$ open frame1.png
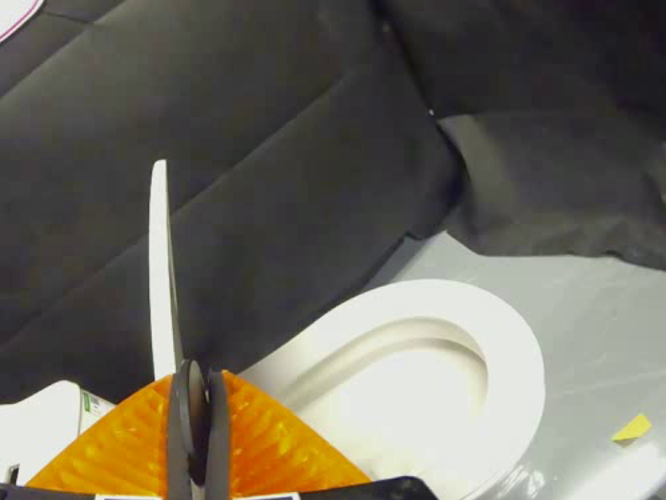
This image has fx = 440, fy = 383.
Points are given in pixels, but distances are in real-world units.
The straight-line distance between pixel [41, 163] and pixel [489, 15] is 85.1cm.
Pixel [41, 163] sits 56.1cm from the camera.
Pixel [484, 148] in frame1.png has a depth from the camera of 97.5cm.
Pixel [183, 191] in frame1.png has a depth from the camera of 68.1cm.
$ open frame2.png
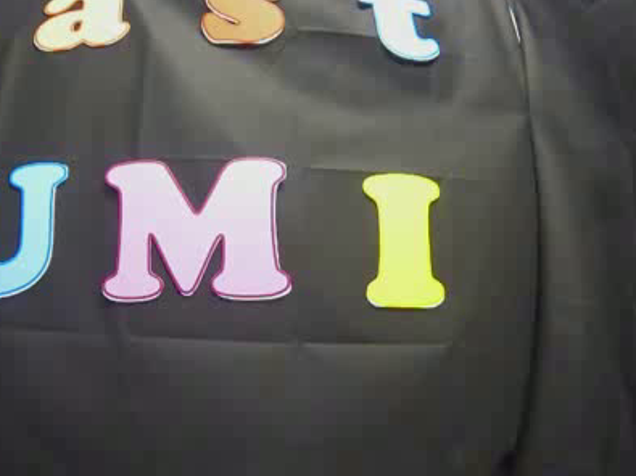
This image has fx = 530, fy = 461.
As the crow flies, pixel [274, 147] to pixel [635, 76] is 79.5cm.
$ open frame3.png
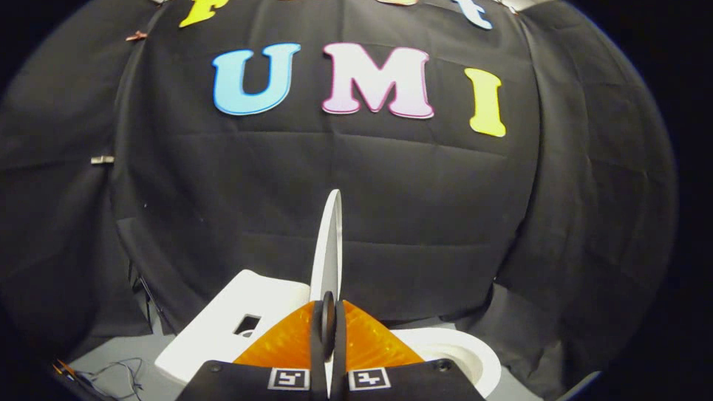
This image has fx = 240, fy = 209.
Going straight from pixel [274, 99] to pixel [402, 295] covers 90.8cm.
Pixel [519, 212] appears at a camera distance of 83.3cm.
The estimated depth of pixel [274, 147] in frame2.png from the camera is 104.4cm.
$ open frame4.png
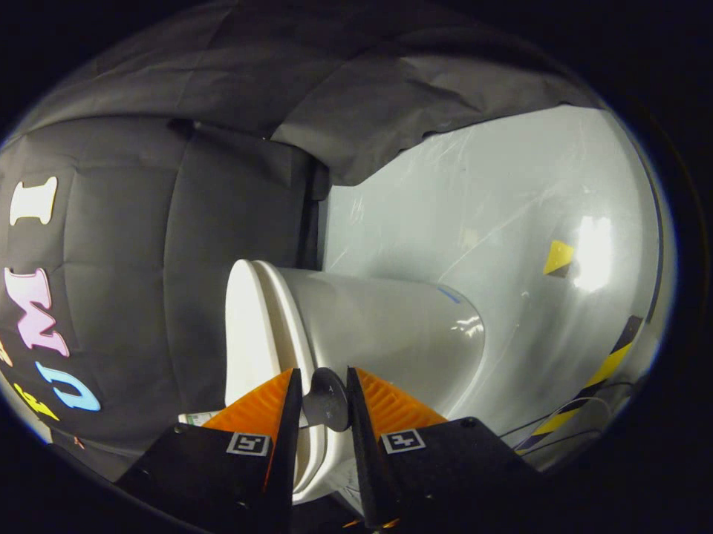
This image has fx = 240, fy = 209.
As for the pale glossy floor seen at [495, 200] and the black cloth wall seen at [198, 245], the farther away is the black cloth wall.
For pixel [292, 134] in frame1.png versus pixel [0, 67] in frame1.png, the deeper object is pixel [292, 134] in frame1.png.
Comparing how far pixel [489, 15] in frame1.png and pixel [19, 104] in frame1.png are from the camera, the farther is pixel [489, 15] in frame1.png.
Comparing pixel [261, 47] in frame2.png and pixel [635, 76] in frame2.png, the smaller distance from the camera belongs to pixel [635, 76] in frame2.png.
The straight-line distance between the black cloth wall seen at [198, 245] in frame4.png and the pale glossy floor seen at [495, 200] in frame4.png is 68.5cm.
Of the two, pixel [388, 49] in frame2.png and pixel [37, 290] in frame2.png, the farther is pixel [388, 49] in frame2.png.
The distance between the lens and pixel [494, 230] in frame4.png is 34.7cm.
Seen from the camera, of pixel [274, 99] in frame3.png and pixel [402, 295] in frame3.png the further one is pixel [402, 295] in frame3.png.
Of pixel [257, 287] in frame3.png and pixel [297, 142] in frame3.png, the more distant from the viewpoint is pixel [297, 142] in frame3.png.
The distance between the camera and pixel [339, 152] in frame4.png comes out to 66.8cm.
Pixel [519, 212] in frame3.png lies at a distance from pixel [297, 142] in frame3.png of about 89.7cm.
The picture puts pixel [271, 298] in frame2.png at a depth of 95.0cm.
